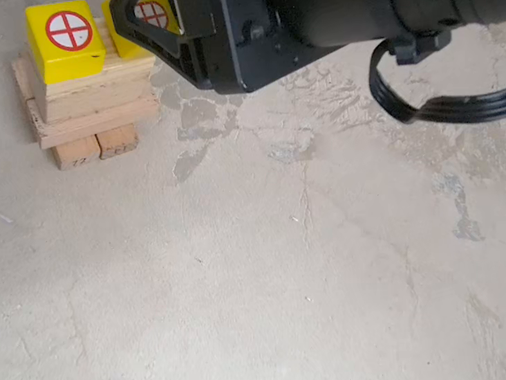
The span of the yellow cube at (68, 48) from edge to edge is 3.0 centimeters.
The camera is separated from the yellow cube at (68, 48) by 21.6 centimeters.
